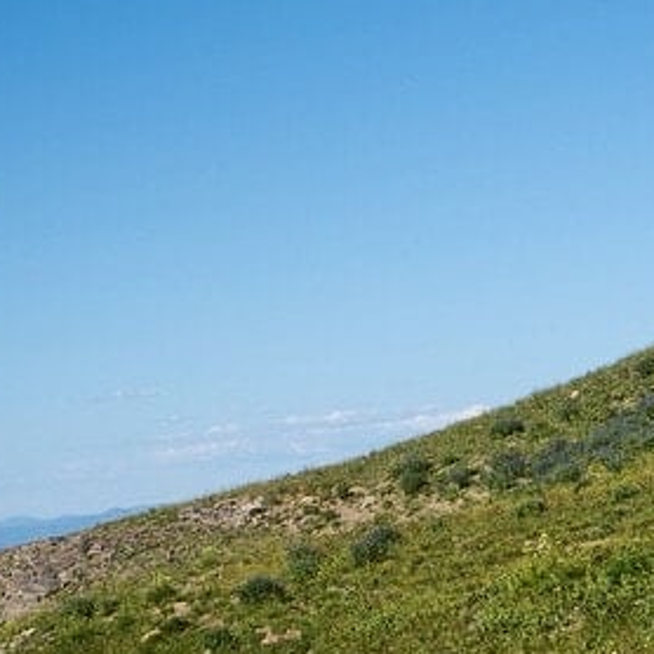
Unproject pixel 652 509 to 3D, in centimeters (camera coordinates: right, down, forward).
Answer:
(882, 495, 3599)

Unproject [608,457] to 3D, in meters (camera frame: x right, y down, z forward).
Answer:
(10.11, 4.71, 48.05)

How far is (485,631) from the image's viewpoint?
1161 inches

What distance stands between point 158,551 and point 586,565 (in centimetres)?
3024

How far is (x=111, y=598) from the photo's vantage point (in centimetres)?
4912

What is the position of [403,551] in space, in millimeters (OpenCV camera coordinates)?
(2447, 7211, 43154)

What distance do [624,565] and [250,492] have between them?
3806 cm

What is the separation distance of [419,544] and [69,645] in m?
11.8

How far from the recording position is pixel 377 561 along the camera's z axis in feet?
141

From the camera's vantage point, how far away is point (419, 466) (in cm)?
5756

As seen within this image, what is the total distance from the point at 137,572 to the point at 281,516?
702 cm

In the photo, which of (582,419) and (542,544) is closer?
(542,544)

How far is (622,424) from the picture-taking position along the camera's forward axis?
5361cm

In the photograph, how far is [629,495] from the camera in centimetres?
3959

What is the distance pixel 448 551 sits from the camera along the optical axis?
4082 centimetres

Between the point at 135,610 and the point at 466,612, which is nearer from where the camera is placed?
the point at 466,612

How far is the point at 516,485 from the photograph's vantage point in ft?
168

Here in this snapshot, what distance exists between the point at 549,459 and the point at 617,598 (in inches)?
1018

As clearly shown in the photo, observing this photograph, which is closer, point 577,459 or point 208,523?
point 577,459

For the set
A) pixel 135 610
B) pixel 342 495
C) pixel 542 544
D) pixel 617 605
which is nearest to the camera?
pixel 617 605

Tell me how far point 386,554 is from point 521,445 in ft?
55.7

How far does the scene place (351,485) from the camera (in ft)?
196

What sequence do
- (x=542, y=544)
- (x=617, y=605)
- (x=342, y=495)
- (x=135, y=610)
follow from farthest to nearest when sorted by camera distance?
1. (x=342, y=495)
2. (x=135, y=610)
3. (x=542, y=544)
4. (x=617, y=605)
